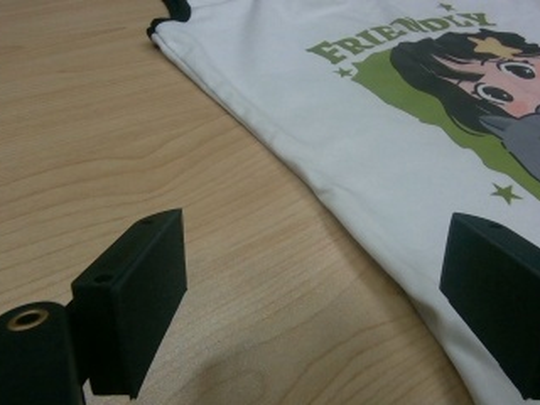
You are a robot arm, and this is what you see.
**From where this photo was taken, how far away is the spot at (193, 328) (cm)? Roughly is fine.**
The camera is 12 cm from the spot at (193, 328).

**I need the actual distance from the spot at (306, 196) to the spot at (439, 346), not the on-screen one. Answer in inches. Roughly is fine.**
3 in

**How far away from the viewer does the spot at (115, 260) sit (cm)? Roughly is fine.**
Somewhere near 7 cm.

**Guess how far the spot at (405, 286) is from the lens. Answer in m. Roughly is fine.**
It's about 0.13 m away.

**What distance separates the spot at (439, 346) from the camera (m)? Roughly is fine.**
The camera is 0.12 m from the spot at (439, 346).

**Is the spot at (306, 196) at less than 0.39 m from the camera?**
yep

